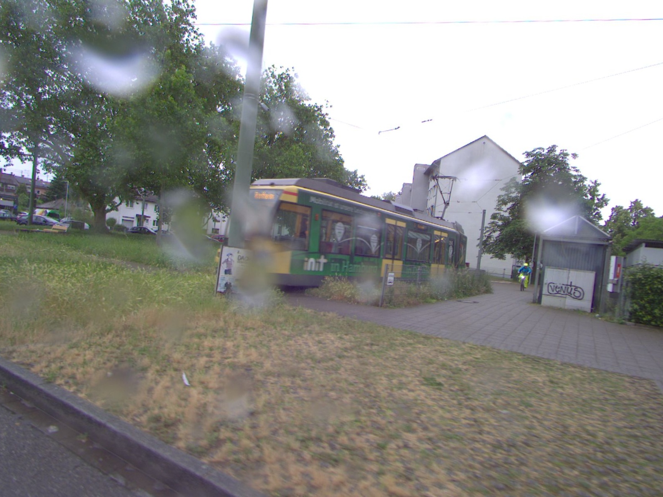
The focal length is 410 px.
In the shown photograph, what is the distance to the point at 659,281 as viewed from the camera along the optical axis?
10.8 m

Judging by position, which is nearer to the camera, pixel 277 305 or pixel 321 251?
pixel 277 305

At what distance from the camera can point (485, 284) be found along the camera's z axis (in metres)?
20.7

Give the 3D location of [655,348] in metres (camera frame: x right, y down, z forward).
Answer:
(6.55, 1.95, 8.04)

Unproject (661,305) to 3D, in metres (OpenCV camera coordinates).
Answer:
(8.88, 1.46, 10.76)

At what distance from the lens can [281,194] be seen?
1126 centimetres

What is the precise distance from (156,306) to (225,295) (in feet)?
5.91

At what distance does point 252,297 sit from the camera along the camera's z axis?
8.50 meters

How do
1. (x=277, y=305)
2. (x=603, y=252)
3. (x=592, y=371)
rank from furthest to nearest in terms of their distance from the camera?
(x=603, y=252)
(x=277, y=305)
(x=592, y=371)

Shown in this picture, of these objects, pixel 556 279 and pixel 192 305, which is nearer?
pixel 192 305

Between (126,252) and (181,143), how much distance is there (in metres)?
7.29

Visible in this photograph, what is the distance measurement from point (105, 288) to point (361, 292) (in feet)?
20.6

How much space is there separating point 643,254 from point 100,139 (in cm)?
3110

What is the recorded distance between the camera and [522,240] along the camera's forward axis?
36.7 meters

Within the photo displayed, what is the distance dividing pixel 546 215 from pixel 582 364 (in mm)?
37244

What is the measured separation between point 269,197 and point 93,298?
6408 millimetres

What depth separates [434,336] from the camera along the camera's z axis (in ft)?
24.4

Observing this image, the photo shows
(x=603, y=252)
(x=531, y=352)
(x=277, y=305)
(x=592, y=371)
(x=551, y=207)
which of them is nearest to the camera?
(x=592, y=371)

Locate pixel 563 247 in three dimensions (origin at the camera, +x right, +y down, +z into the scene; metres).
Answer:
(8.42, -0.02, 14.64)

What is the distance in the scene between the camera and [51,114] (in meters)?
26.4

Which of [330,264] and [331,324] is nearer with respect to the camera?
[331,324]

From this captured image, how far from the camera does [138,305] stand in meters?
6.14

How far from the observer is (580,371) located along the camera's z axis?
19.6ft
